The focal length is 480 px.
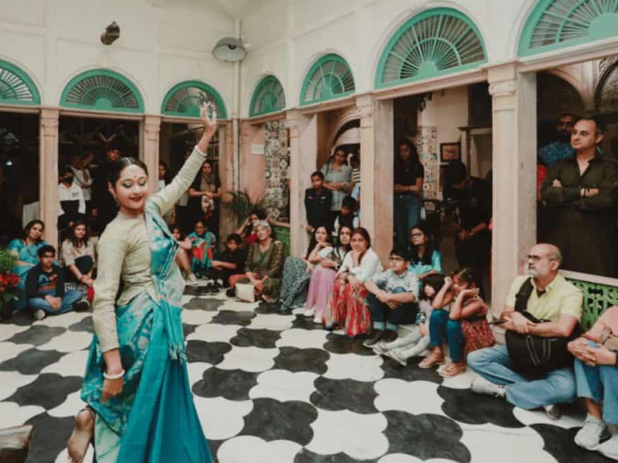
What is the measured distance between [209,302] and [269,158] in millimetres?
2985

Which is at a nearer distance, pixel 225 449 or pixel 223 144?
pixel 225 449

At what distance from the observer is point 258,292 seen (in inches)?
252

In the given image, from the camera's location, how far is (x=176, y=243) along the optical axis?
2.01 meters

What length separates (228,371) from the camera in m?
3.98

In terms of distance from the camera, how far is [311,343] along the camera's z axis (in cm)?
472

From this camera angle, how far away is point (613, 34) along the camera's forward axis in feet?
11.7

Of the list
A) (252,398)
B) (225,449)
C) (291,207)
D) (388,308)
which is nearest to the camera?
(225,449)

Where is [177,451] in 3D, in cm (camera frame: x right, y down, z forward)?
(-56, 93, 201)

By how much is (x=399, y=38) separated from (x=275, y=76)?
2.64 meters

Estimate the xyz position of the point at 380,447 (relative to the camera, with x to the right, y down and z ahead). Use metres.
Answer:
(0.43, 1.28, 2.85)

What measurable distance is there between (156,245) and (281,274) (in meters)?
4.61

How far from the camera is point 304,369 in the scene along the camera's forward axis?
4.04 metres

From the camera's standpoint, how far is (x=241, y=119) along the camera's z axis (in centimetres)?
833

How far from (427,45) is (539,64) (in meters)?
1.26

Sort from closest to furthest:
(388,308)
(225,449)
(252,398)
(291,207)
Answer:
(225,449), (252,398), (388,308), (291,207)

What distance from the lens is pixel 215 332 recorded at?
16.6ft

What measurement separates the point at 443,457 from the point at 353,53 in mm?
4626

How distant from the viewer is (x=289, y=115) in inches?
277

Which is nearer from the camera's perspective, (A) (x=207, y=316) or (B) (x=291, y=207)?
(A) (x=207, y=316)

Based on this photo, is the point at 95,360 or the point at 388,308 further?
the point at 388,308

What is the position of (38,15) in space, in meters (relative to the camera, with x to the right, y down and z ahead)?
(-3.81, -3.04, 6.69)

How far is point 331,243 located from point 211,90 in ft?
12.4
